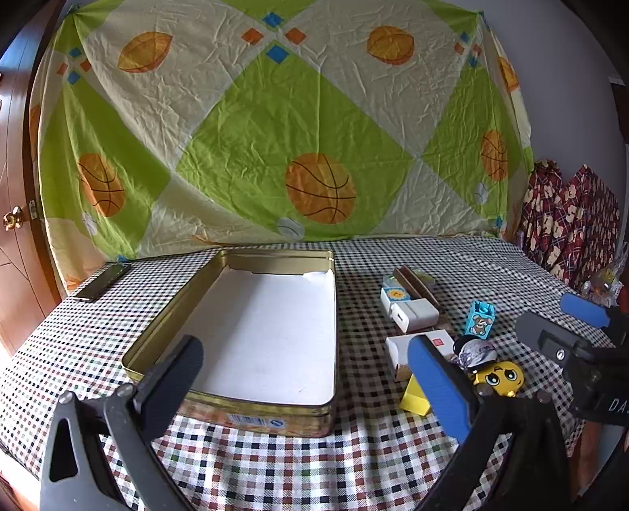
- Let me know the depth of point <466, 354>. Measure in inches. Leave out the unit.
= 7.3
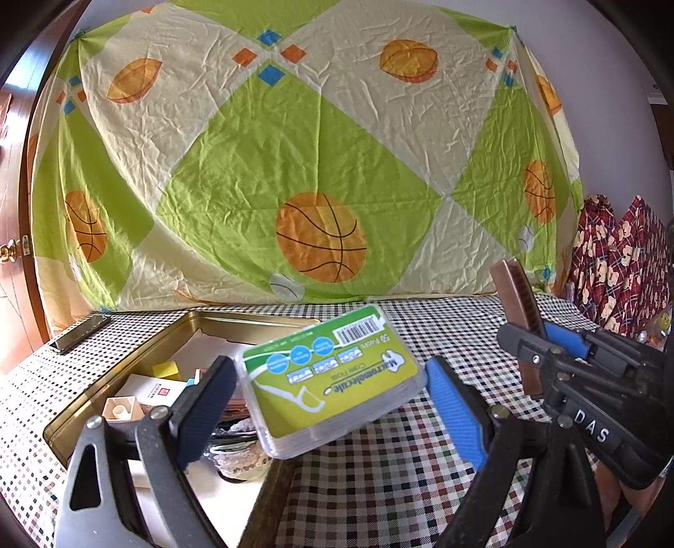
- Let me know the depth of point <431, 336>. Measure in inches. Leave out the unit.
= 14.3
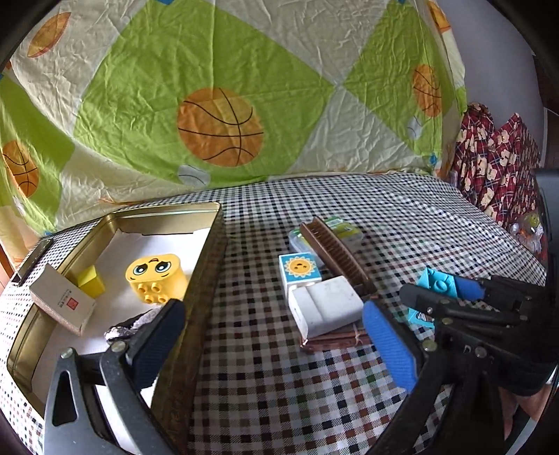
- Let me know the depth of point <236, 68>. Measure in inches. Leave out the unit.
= 10.9
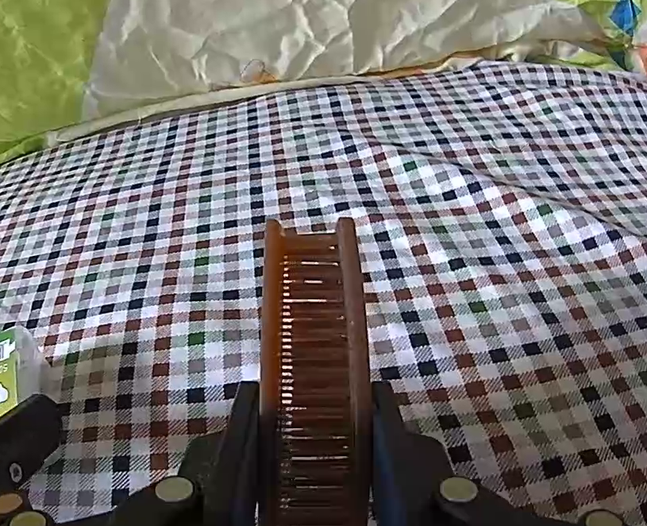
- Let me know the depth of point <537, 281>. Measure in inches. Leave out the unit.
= 7.4
